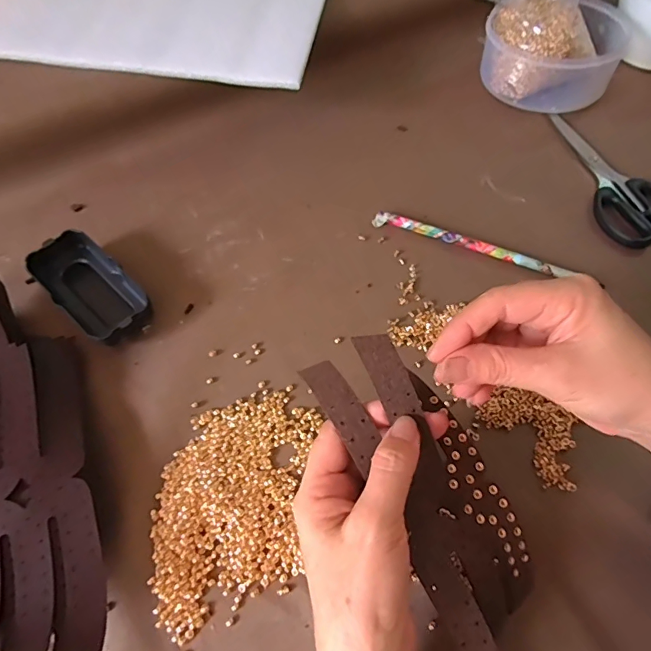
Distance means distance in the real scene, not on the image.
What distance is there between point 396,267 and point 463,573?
245 millimetres

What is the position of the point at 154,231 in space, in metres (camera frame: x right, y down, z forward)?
(-0.152, -0.083, 0.424)

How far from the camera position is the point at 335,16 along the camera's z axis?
1.577 ft

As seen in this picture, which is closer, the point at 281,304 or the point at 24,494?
the point at 24,494

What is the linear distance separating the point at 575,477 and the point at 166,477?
0.898 feet

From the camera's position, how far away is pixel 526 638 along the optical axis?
246 mm

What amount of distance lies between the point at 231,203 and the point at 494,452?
317mm

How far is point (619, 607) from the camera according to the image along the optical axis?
246 millimetres

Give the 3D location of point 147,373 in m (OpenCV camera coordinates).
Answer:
(-0.133, 0.037, 0.349)

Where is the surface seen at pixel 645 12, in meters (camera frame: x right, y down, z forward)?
(0.356, -0.345, 0.493)

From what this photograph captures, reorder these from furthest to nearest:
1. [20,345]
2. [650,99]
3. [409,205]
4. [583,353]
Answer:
1. [650,99]
2. [409,205]
3. [20,345]
4. [583,353]

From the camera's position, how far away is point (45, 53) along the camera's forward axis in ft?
1.47

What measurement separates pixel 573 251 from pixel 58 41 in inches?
20.17

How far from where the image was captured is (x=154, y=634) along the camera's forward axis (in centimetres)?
25.9

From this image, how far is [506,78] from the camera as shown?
19.19 inches

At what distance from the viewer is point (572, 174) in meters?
0.44

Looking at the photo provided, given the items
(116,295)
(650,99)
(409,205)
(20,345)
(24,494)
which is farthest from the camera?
(650,99)

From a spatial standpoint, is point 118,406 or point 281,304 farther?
point 281,304

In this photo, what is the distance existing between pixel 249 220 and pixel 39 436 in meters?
0.24

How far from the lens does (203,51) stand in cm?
43.7

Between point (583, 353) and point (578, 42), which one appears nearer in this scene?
point (583, 353)

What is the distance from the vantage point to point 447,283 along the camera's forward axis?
380mm

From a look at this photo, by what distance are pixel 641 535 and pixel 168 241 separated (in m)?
0.42
